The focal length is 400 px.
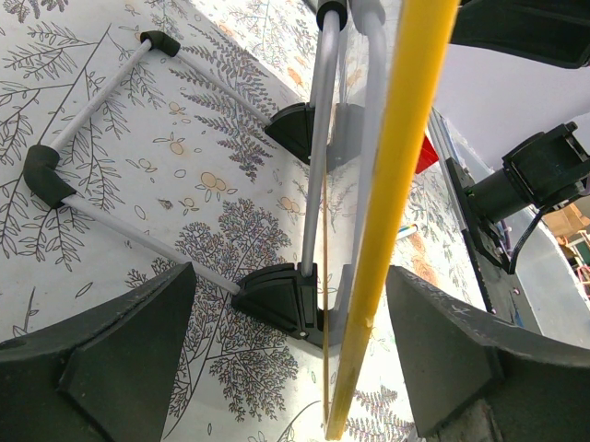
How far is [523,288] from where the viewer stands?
1.781 feet

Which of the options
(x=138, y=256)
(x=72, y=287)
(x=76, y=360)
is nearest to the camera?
(x=76, y=360)

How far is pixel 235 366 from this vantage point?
0.557 feet

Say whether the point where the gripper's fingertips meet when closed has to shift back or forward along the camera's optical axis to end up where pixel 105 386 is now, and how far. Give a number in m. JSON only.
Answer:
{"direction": "back", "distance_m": 0.069}

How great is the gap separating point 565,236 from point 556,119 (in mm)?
3013

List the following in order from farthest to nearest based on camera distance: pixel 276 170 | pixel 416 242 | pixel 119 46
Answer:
pixel 416 242
pixel 276 170
pixel 119 46

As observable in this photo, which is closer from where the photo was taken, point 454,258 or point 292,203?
point 292,203

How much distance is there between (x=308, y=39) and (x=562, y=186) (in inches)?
14.03

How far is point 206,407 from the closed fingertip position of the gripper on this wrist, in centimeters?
6.0

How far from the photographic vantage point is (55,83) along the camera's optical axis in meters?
0.18

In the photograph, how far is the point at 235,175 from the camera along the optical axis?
0.24 m

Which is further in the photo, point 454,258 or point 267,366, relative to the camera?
point 454,258

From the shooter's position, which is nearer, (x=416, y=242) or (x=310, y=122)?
(x=310, y=122)

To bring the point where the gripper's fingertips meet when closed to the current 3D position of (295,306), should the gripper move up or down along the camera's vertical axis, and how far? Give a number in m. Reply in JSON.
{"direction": "down", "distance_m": 0.020}

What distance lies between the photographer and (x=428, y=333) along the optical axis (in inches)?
3.99

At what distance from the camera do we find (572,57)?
223 mm

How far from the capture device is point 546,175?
0.48 metres

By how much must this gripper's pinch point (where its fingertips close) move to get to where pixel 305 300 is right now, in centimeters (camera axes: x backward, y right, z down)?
(-3.6, 0.8, 1.7)

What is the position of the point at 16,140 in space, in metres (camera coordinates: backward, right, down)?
(-0.155, -0.110, -0.032)

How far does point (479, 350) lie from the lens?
0.240ft

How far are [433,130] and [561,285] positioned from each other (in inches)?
15.16

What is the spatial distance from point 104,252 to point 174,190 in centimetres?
5.4

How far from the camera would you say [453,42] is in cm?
23.3

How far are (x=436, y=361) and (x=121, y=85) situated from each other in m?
0.20

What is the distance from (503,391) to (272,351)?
0.14m

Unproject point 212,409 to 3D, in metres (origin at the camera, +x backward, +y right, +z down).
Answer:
(-0.153, -0.032, 0.073)

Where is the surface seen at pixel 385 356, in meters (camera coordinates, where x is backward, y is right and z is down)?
(-0.248, 0.057, 0.086)
